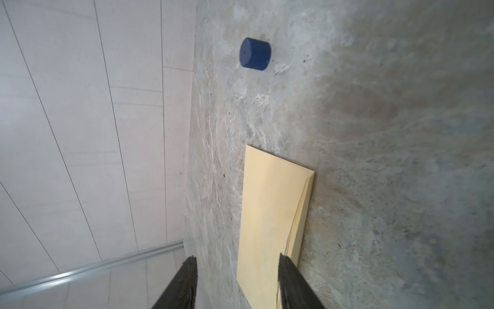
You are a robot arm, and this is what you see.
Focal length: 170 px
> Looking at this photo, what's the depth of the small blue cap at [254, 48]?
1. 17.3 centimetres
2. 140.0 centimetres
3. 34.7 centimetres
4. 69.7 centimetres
1
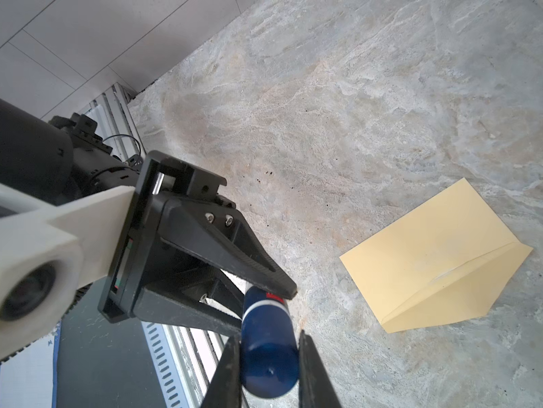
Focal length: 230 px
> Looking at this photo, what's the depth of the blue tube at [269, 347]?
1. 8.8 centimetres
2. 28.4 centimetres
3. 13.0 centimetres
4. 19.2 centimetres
1
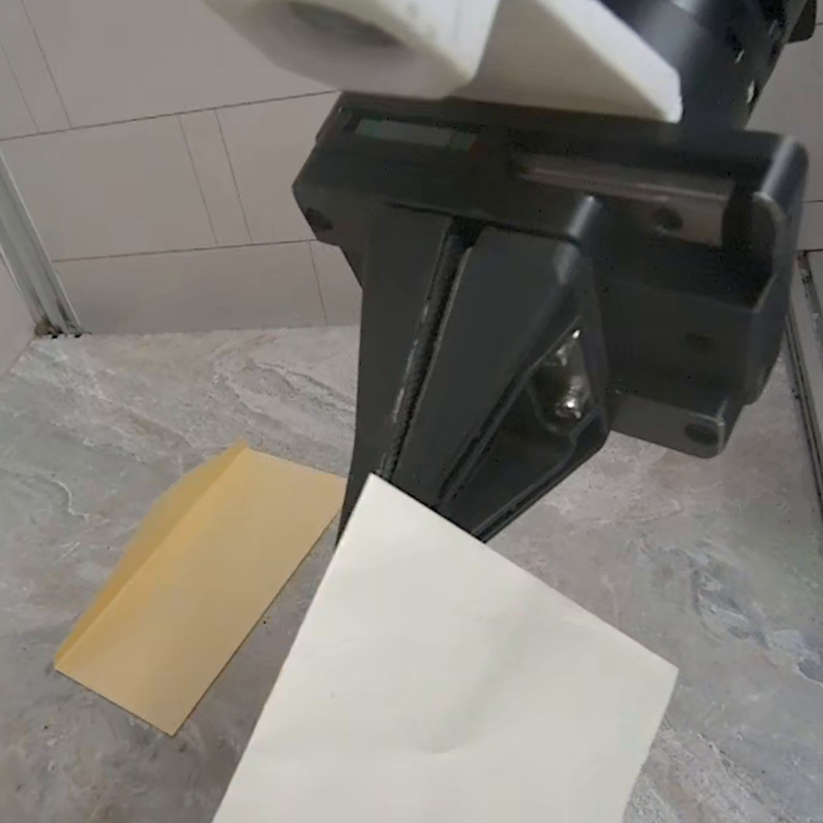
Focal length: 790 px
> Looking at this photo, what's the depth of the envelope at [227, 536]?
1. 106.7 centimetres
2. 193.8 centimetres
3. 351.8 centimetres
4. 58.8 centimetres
4
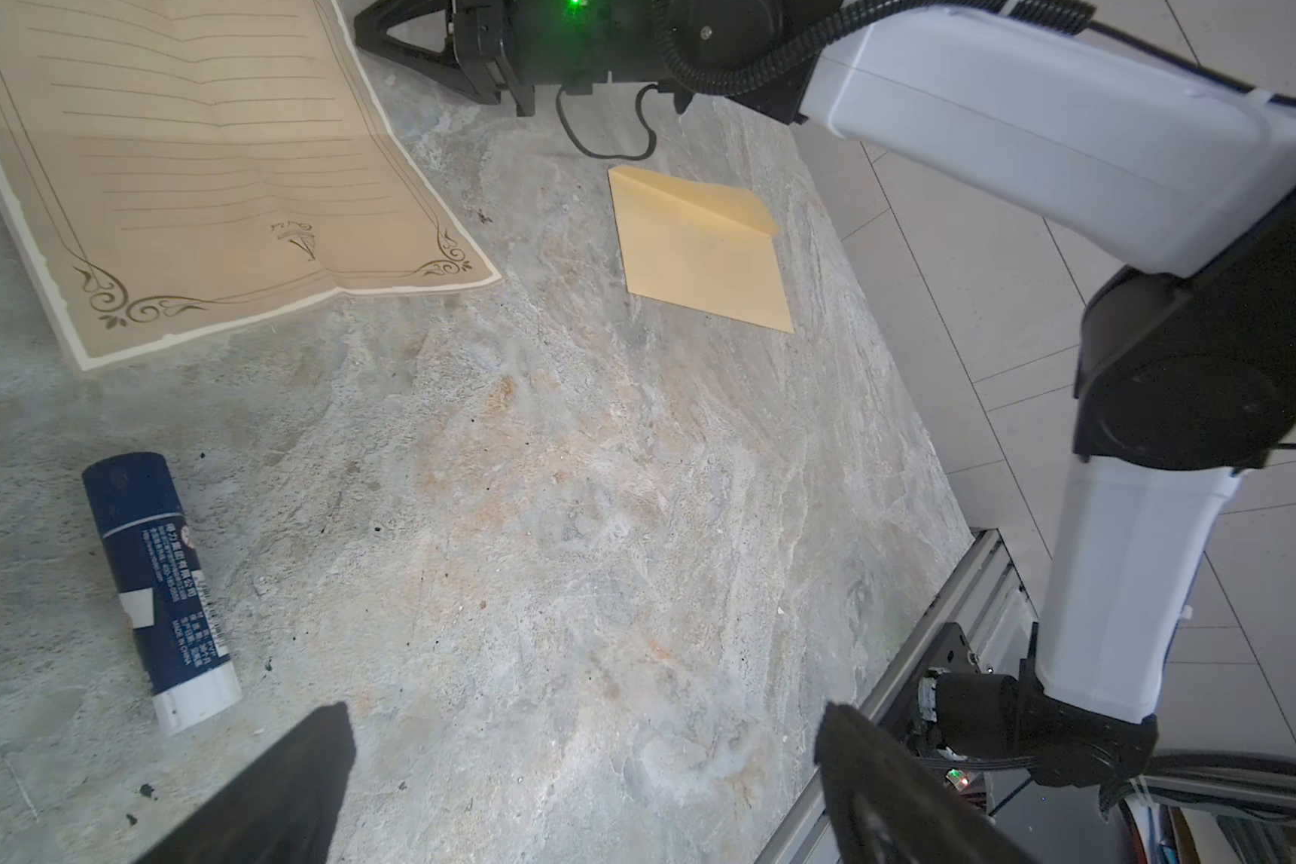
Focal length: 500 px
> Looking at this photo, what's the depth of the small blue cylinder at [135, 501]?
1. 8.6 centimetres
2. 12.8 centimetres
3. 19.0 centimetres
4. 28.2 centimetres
3
